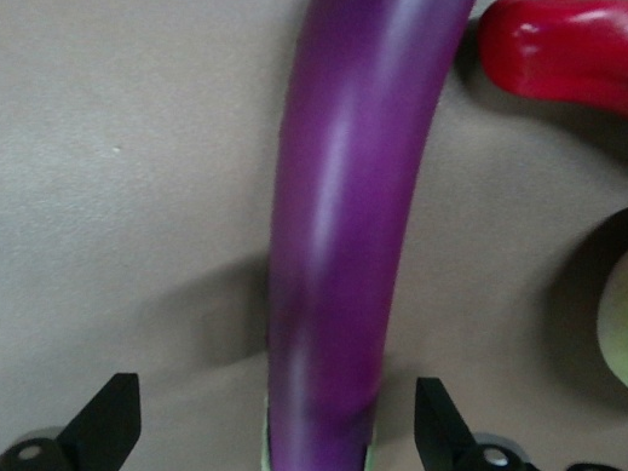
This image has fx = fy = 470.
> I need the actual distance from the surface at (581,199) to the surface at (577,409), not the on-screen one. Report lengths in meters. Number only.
0.082
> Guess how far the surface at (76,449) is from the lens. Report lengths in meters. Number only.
0.114
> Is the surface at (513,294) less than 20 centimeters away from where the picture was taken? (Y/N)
Y.
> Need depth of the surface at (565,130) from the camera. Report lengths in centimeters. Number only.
15.0
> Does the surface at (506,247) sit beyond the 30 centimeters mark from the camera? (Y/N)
N.
